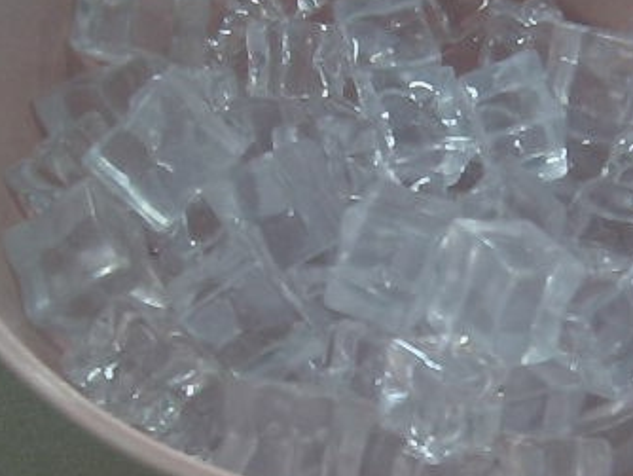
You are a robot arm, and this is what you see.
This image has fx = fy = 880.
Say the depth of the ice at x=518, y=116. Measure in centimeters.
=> 21.3 cm
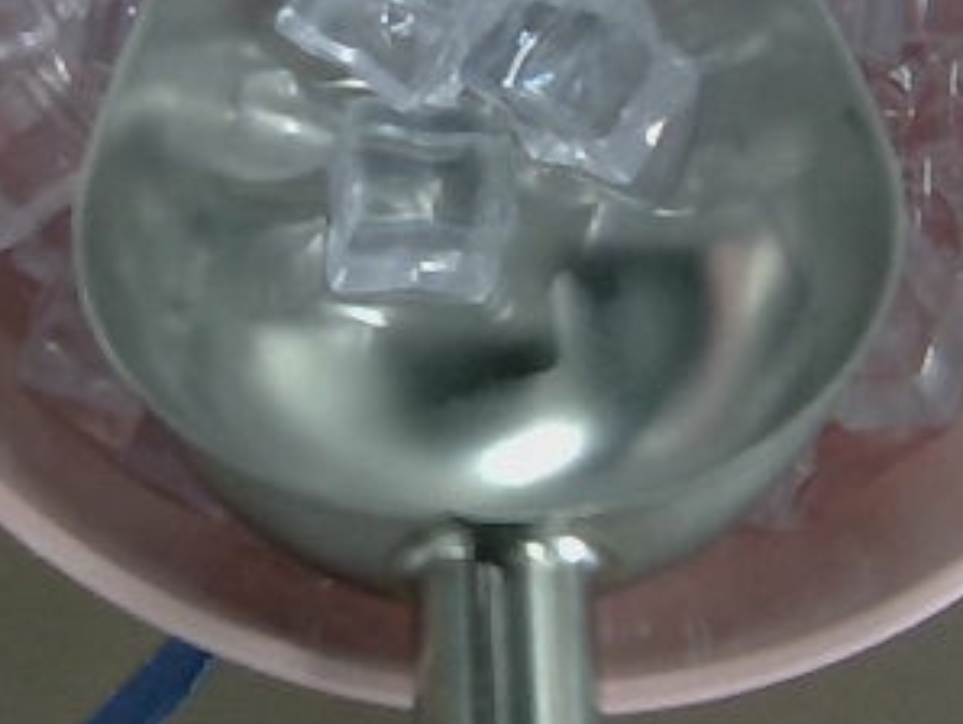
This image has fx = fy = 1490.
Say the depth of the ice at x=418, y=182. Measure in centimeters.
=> 17.0 cm
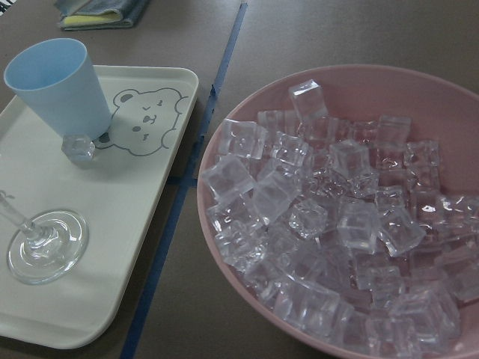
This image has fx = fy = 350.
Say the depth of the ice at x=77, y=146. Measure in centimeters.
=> 36.3 cm
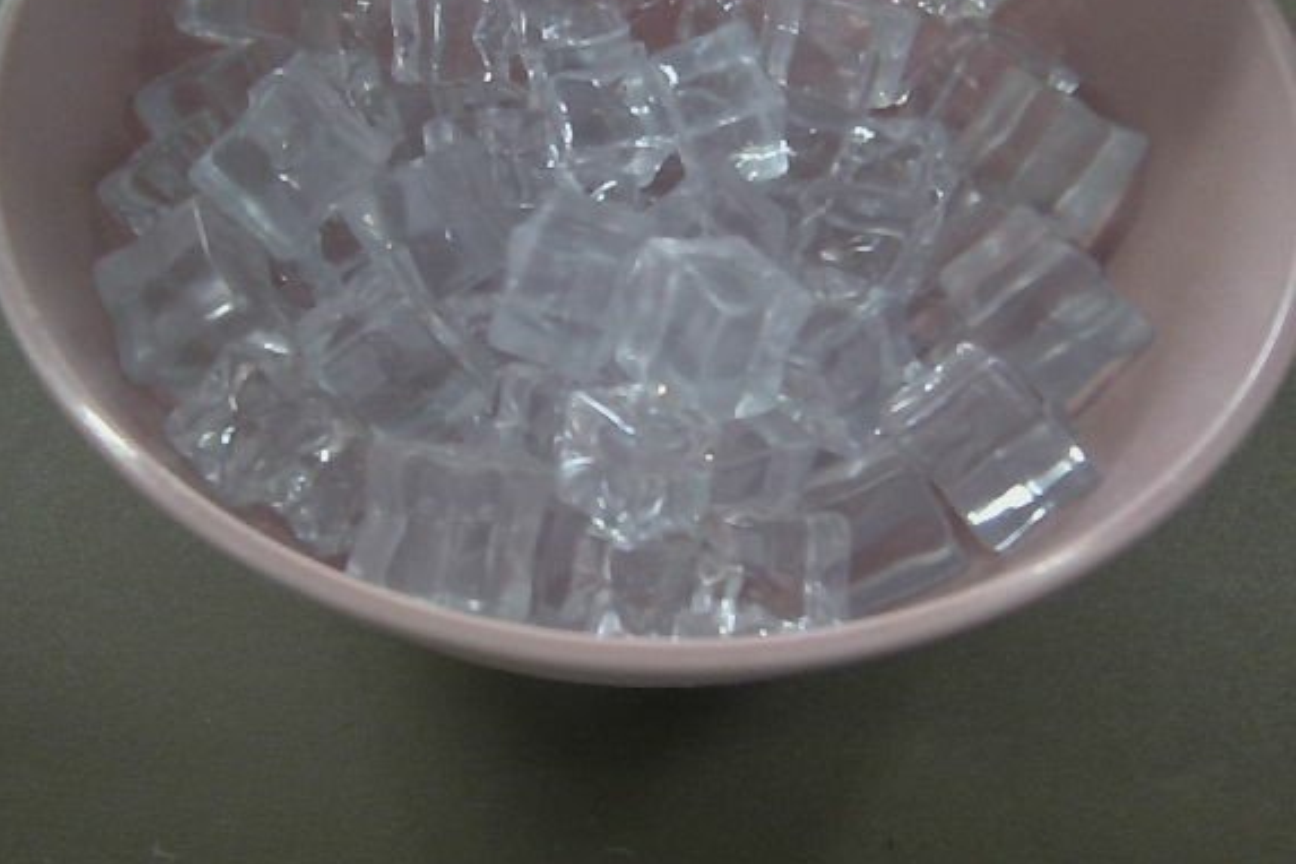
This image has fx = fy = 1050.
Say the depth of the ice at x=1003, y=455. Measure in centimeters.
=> 16.1 cm
